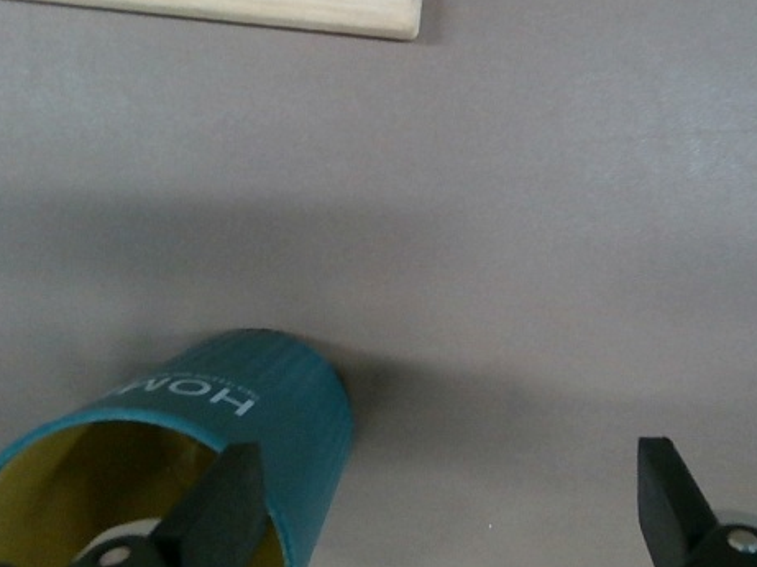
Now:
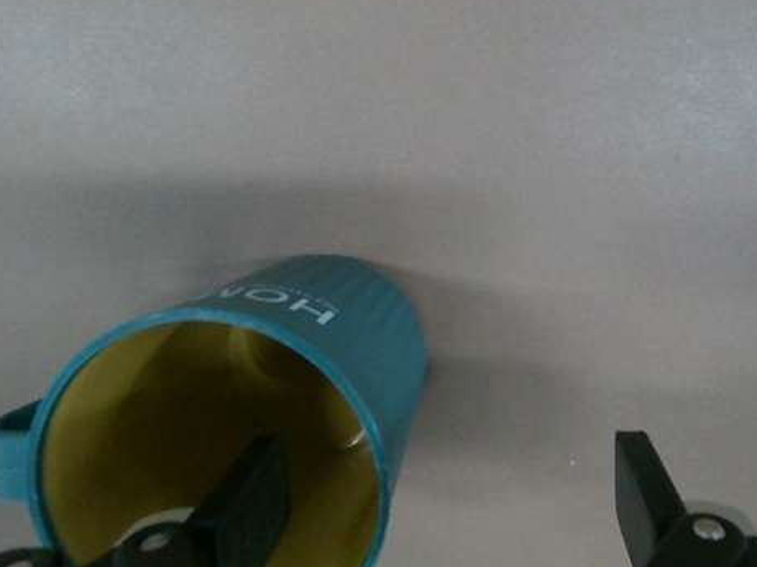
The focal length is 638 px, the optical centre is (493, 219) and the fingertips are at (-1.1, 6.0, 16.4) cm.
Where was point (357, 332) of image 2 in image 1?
[276, 418]
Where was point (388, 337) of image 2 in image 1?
[308, 419]
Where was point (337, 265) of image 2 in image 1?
[266, 343]
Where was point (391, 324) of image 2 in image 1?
[313, 403]
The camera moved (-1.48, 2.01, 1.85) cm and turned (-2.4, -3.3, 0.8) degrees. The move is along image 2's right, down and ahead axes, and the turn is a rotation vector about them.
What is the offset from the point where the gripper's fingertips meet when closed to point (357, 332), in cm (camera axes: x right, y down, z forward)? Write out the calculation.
In image 1: (276, 418)
Lens distortion: small
Without the rotation = (276, 418) rotated by (2.4, 3.3, -0.8) degrees = (321, 389)
Disparity in y = 389 - 332 = 57 px
Pixels from centre = 389 - 219 = 170 px
Depth = (focal length × move down - pixels from centre × move ahead) / disparity = (638 × 2.01 - 170 × 1.85) / 57 = (1282.38 - 314.5) / 57 = 967.88 / 57 = 17.0 cm
Right of the camera = (x - centre x) × depth / focal length = (357 - 493) × 17.0 / 638 = -3.6 cm
Down from the camera = (y - centre y) × depth / focal length = (332 - 219) × 17.0 / 638 = 3.0 cm
Offset = (right, down, depth) - fingertips = (-3.6, 3.0, 17.0) - (-1.1, 6.0, 16.4) = (-2.5, -3.0, 0.6) cm
Would the fingertips close on that exact spot? no
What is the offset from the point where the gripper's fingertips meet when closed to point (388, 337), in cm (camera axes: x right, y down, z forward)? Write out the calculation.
In image 1: (308, 419)
Lens distortion: small
Without the rotation = (308, 419) rotated by (2.4, 3.3, -0.8) degrees = (352, 390)
Disparity in y = 390 - 337 = 53 px
Pixels from centre = 390 - 219 = 171 px
Depth = (focal length × move down - pixels from centre × move ahead) / disparity = (638 × 2.01 - 171 × 1.85) / 53 = (1282.38 - 316.35) / 53 = 966.03 / 53 = 18.2 cm
Right of the camera = (x - centre x) × depth / focal length = (388 - 493) × 18.2 / 638 = -3.0 cm
Down from the camera = (y - centre y) × depth / focal length = (337 - 219) × 18.2 / 638 = 3.4 cm
Offset = (right, down, depth) - fingertips = (-3.0, 3.4, 18.2) - (-1.1, 6.0, 16.4) = (-1.9, -2.6, 1.8) cm
Would the fingertips close on that exact spot? no
